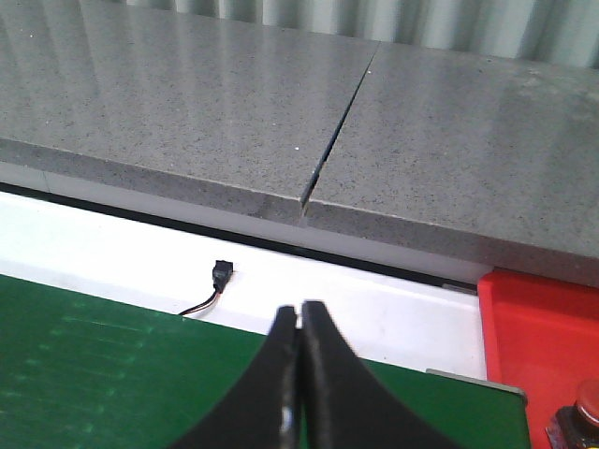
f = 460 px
Operator: the camera and point [332, 370] less than 3 centimetres apart? (yes/no)
Robot: no
Operator: the camera and point [547, 91] less than 120 centimetres apart? (yes/no)
Robot: yes
Operator: the camera and point [69, 381] less than 60 centimetres apart? (yes/no)
Robot: yes
Operator: the camera and point [215, 92] less than 41 centimetres apart? (yes/no)
Robot: no
Operator: the camera and point [275, 375] less than 16 centimetres apart? (yes/no)
Robot: yes
Operator: the camera and point [292, 308] less than 20 centimetres apart? (yes/no)
Robot: yes
